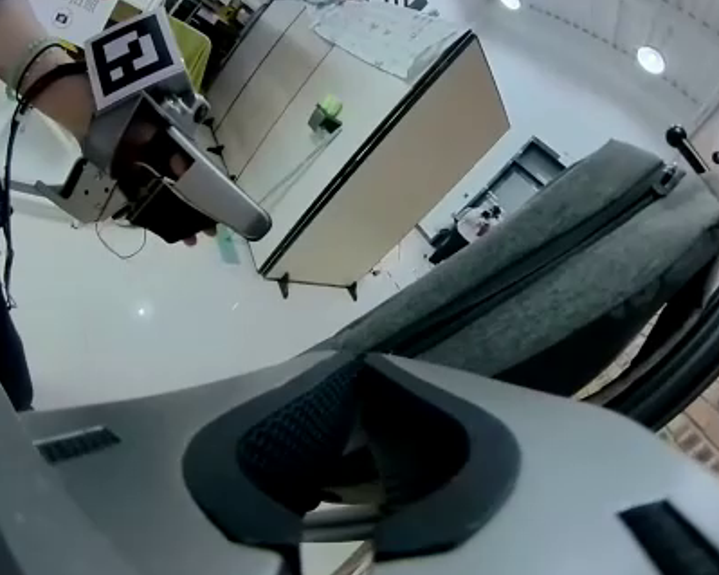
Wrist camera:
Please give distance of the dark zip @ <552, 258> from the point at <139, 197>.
26.9 cm.
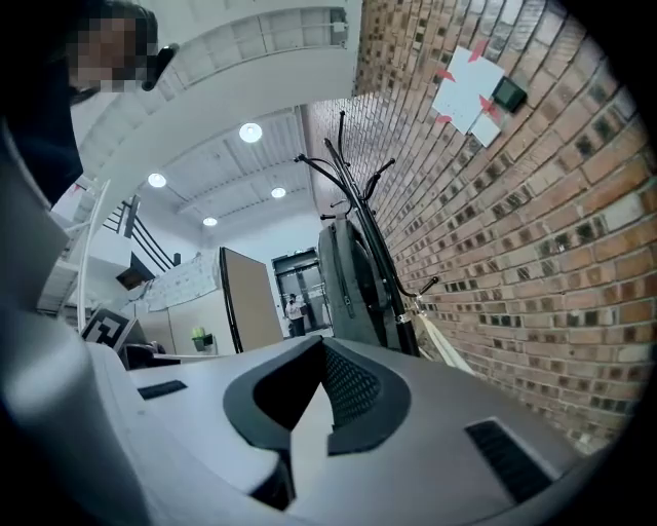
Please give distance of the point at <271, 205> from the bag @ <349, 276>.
631.5 cm.
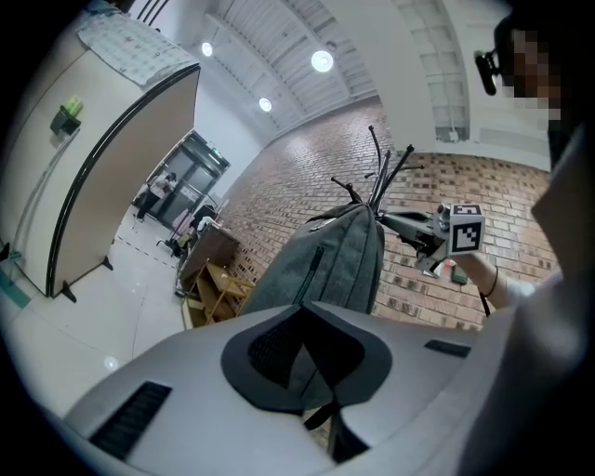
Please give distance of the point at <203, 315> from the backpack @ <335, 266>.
174.6 cm.
